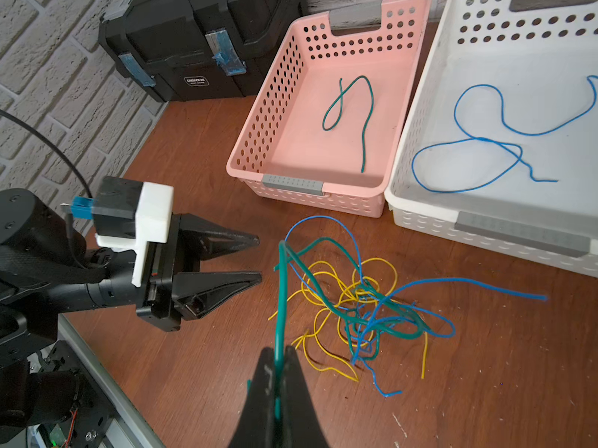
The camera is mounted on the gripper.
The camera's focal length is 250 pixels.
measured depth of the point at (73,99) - 50.4 centimetres
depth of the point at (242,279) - 22.2 centimetres
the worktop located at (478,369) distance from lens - 25.2 centimetres
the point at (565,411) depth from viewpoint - 22.8 centimetres
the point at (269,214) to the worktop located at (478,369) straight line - 28.8 centimetres
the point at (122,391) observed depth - 35.2 centimetres
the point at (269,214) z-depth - 38.3 centimetres
